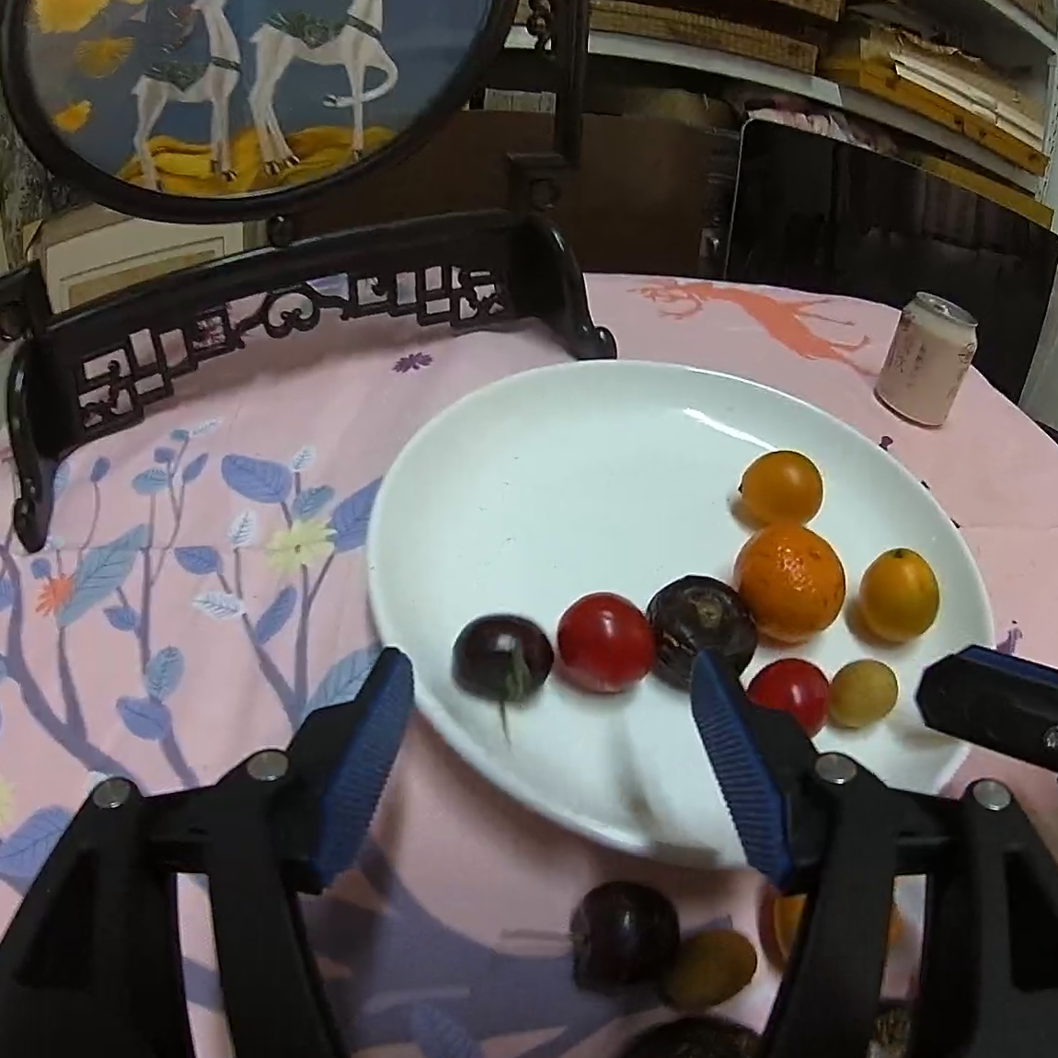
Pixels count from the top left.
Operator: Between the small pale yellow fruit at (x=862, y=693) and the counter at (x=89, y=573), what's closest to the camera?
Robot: the small pale yellow fruit
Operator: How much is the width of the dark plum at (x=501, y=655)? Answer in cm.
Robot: 3cm
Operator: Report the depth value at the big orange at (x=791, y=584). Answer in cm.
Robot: 18cm
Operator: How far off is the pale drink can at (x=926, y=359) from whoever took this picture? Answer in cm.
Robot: 33cm
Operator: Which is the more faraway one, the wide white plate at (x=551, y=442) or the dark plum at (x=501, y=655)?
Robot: the wide white plate
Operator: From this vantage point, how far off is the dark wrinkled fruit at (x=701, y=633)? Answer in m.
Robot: 0.18m
